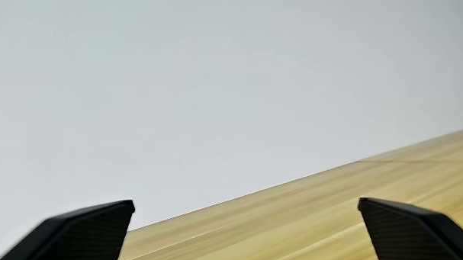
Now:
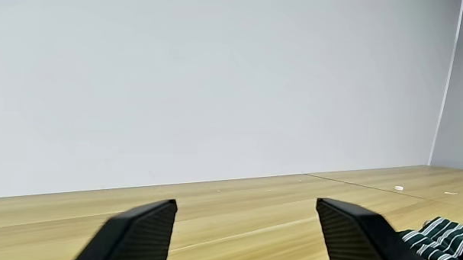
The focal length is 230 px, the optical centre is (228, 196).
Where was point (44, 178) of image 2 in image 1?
hidden
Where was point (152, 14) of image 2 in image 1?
[164, 49]
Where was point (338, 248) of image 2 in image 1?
on the gripper
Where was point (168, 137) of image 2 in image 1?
[203, 160]
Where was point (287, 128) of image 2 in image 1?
[325, 117]
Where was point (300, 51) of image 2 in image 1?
[321, 33]
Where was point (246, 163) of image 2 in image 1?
[287, 166]
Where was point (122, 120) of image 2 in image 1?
[157, 156]
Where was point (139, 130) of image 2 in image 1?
[174, 161]
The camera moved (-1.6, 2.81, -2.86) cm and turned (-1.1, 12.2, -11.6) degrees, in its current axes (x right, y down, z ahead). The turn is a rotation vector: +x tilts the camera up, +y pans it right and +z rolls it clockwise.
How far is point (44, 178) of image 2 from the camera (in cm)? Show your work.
In image 1: hidden, so can't triangulate
Depth ≈ 56.6 cm
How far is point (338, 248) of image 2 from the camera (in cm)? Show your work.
In image 1: it moves with the camera, so can't triangulate
Depth ≈ 8.1 cm
